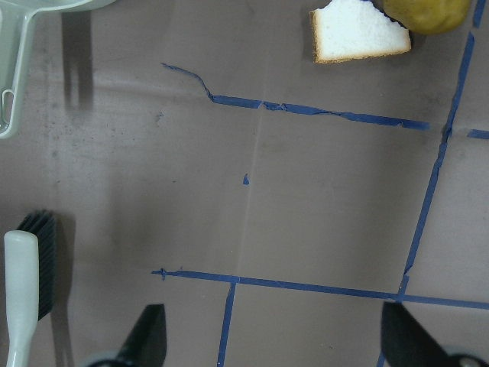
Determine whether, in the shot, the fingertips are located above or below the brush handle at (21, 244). below
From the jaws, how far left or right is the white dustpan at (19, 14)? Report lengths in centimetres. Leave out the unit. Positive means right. -23.8
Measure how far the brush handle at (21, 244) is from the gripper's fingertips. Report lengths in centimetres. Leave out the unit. 37.1
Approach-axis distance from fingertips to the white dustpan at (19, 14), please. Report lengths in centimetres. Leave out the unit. 21.4
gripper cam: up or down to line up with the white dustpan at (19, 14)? up
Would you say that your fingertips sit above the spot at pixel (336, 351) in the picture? yes
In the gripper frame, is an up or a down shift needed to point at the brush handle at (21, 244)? down
